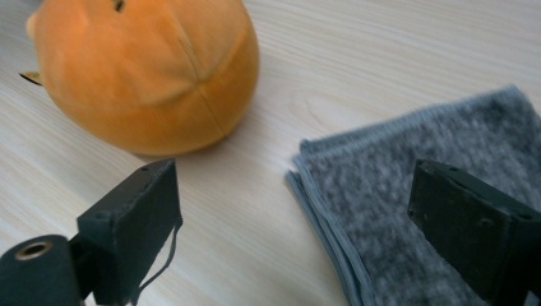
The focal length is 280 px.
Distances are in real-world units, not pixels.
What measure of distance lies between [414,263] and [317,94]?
135mm

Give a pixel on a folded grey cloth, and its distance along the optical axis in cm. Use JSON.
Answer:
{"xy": [375, 167], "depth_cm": 16.6}

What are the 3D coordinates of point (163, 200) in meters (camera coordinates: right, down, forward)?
(-0.032, 0.014, 0.083)

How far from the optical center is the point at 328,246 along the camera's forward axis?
14.9 cm

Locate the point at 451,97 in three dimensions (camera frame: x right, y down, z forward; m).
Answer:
(0.140, -0.043, 0.214)

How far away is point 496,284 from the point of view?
0.062 meters

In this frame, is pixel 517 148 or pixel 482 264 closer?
pixel 482 264

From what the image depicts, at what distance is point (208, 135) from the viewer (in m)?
0.160

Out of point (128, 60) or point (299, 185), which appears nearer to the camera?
point (128, 60)

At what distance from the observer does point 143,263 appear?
7.2 cm

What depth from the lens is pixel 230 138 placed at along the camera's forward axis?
0.200 meters

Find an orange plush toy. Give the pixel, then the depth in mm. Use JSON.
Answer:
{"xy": [146, 70], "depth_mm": 126}

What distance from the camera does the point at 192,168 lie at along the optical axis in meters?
0.188

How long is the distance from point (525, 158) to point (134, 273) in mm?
202

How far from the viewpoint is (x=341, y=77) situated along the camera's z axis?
0.754 feet

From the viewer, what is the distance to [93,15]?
0.128m

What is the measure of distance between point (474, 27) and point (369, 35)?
99 millimetres

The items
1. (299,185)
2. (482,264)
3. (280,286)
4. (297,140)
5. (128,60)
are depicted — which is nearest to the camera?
(482,264)

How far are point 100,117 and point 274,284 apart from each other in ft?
0.407
